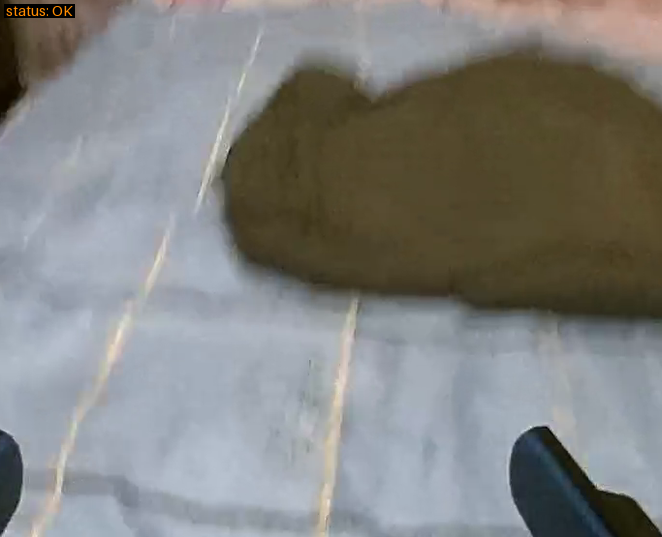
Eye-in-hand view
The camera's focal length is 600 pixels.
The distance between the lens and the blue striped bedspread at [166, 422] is 13.6 in.
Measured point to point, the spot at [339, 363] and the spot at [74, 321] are 7.7 in apart.
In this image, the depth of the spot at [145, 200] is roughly 20.9 in.
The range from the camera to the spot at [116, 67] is 31.1 in.
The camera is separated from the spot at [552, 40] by 37.1 in.
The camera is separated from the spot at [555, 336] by 17.1 in.
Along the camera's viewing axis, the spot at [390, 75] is 30.7 in out.
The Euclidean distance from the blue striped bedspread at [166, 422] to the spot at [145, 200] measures 10.0 in.
